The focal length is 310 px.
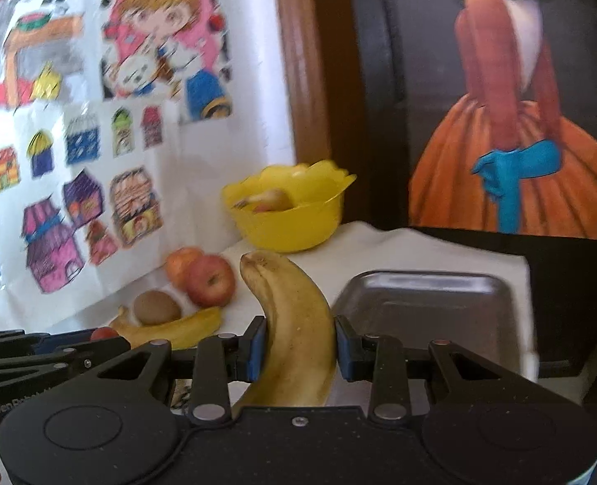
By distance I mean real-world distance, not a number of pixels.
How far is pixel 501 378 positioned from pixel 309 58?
0.591 meters

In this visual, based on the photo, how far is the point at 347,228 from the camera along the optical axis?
22.90 inches

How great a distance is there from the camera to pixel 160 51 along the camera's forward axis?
0.385 metres

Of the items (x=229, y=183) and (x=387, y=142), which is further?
(x=387, y=142)

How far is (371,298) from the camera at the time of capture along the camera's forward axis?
36.9 centimetres

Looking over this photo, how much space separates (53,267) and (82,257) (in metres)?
0.045

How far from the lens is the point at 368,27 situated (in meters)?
0.619

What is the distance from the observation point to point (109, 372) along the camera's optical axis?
0.223 ft

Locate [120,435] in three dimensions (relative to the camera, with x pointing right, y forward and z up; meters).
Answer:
(-0.033, 0.042, -0.036)

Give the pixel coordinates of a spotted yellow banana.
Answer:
(295, 334)

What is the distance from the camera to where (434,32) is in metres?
0.564

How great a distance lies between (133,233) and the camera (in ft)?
1.332

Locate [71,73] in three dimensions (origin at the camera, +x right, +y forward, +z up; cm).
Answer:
(-29.6, 27.6, 22.3)

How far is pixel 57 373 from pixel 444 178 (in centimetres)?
80.6

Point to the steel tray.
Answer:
(421, 307)

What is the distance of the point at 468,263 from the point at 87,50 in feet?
2.060

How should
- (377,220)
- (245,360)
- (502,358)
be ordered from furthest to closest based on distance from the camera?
(377,220) → (502,358) → (245,360)

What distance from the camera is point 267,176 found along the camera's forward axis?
0.603m

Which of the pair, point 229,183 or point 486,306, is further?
point 229,183
